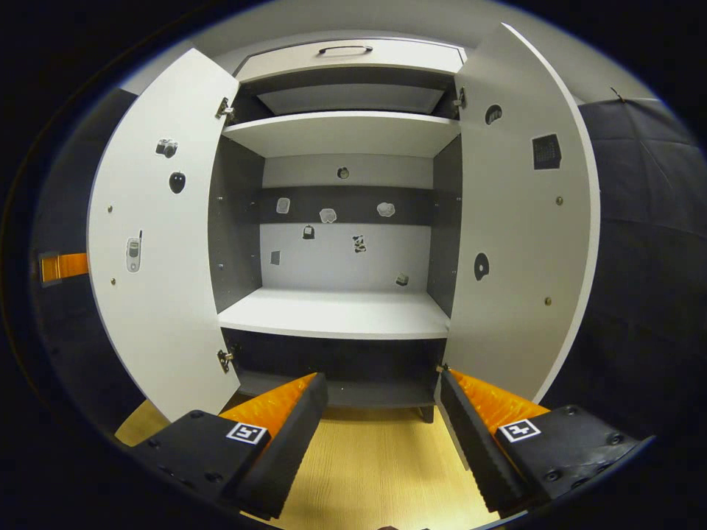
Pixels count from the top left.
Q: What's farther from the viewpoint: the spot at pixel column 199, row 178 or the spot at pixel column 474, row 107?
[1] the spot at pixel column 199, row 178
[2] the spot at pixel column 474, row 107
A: [1]
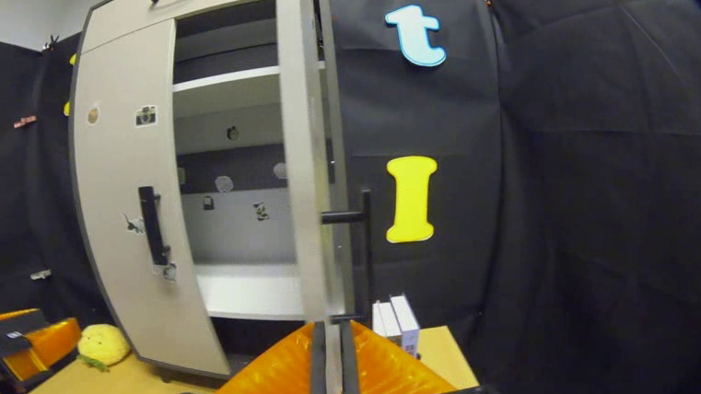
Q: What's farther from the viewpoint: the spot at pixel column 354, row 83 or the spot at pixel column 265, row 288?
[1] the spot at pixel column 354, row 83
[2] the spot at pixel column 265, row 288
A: [1]
